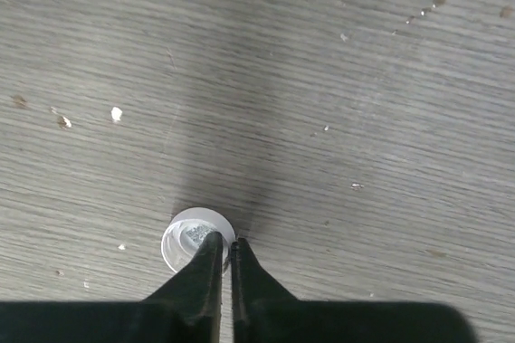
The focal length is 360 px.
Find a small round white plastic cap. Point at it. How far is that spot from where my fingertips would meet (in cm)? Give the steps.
Where the fingertips would meet: at (226, 245), depth ~ 14.9 cm
Small round white plastic cap: at (188, 229), depth ~ 14.6 cm
Ahead = object depth - fingertip depth = 14.6 - 14.9 = -0.3 cm
Right of the fingertips ~ -1.6 cm
Down from the fingertips ~ -0.7 cm
Straight-line distance = sqrt(ahead**2 + right**2 + down**2) = sqrt((-0.3)**2 + (-1.6)**2 + (-0.7)**2) = 1.8 cm
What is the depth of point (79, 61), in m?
0.122
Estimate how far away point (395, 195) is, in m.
0.136
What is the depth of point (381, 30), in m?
0.108
